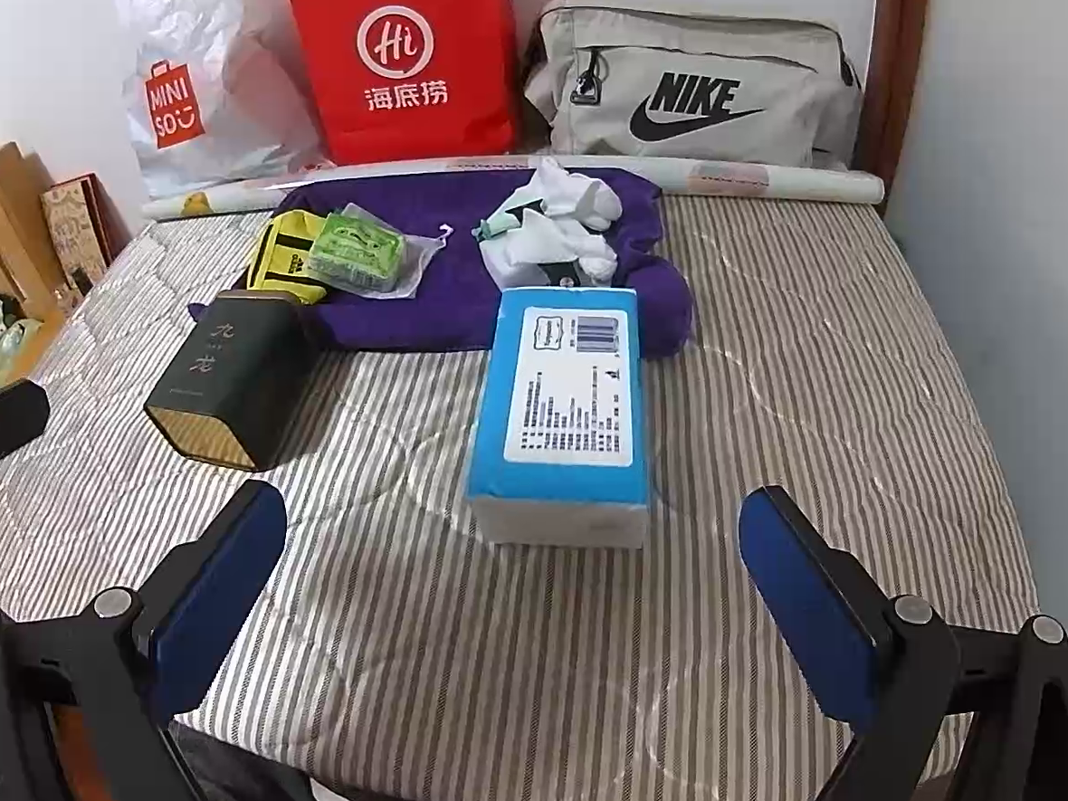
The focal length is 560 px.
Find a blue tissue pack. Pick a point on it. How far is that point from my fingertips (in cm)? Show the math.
Where the fingertips would meet: pixel (518, 483), depth ~ 12.9 cm
Blue tissue pack: pixel (567, 403), depth ~ 29.4 cm
Ahead = object depth - fingertip depth = 29.4 - 12.9 = 16.5 cm
Right of the fingertips ~ 2.7 cm
Down from the fingertips ~ 0.3 cm
Distance = sqrt(ahead**2 + right**2 + down**2) = sqrt(16.5**2 + 2.7**2 + 0.3**2) = 16.7 cm
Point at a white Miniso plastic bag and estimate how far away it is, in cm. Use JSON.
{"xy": [200, 68], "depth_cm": 49.8}
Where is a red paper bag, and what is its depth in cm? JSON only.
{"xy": [408, 45], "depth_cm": 53.2}
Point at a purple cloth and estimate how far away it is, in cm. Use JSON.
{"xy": [427, 307], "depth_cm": 39.6}
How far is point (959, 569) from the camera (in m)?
0.242
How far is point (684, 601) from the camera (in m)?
0.265
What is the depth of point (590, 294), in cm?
35.5
